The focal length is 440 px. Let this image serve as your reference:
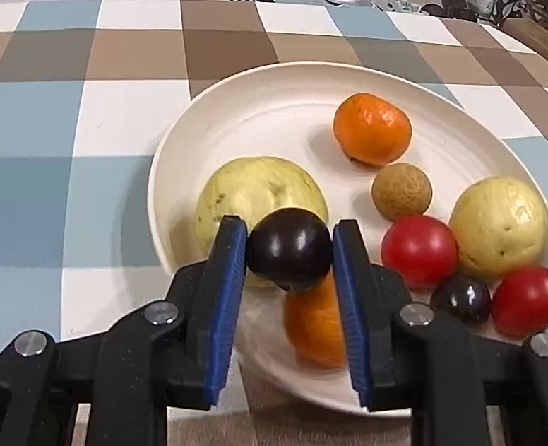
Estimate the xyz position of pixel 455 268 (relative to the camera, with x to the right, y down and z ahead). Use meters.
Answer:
(0.087, 0.026, 0.200)

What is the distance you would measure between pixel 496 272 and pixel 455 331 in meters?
0.13

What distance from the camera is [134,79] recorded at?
27.9 cm

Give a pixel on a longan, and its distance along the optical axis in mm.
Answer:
(401, 192), 217 mm

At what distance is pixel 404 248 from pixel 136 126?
6.68 inches

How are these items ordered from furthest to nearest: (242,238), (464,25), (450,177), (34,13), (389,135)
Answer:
(464,25) > (34,13) > (450,177) > (389,135) > (242,238)

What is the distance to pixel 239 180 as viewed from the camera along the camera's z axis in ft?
0.56

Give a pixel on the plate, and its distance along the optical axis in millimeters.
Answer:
(244, 113), 252 millimeters

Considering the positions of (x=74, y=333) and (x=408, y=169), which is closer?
(x=74, y=333)

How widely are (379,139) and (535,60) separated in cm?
35.7

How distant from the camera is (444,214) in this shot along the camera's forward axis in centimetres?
24.0

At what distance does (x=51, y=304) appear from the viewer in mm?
176

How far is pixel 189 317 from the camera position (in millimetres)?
85

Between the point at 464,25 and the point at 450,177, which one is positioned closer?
the point at 450,177

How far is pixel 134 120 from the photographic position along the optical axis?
0.834ft

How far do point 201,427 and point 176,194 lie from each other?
4.25 inches

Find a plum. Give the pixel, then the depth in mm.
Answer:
(461, 300), 182 mm

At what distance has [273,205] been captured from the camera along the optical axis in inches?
6.54

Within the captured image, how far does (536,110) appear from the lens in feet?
1.16

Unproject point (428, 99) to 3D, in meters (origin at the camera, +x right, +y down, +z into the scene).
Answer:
(0.107, -0.082, 0.279)

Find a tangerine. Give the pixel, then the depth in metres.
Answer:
(371, 128), 0.233 metres
